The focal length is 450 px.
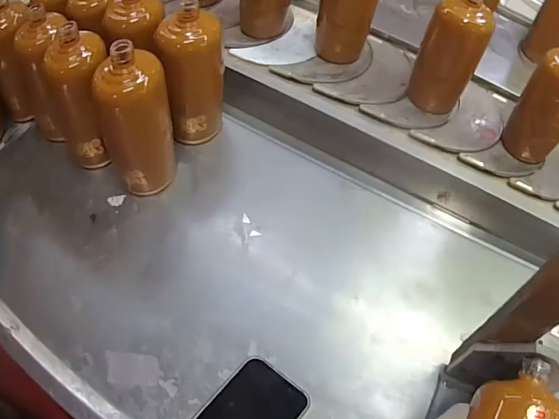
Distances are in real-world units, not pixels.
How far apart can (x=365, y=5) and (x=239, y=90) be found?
0.768 feet

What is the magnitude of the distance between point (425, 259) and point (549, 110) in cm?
25.4

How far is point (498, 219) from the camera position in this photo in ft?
1.835

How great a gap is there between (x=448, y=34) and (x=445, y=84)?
0.253 feet

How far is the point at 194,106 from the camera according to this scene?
53.7cm

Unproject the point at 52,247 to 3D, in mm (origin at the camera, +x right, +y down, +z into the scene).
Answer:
(-282, 45, 496)

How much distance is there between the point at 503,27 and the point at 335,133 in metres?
0.453

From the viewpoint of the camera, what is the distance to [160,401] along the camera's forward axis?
402 millimetres

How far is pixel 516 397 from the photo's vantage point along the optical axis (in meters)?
0.290

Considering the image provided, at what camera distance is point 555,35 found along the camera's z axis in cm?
61.6

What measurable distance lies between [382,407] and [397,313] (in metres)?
0.108

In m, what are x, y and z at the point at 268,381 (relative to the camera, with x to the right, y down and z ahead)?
(-0.019, 0.161, 0.407)

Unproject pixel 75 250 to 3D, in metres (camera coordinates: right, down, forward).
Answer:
(-0.249, 0.048, 0.495)

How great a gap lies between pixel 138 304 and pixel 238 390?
14.9cm

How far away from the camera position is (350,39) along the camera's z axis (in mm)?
624

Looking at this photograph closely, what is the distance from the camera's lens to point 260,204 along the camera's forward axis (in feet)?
1.765

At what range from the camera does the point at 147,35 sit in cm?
49.5

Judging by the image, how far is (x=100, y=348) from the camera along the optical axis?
425mm
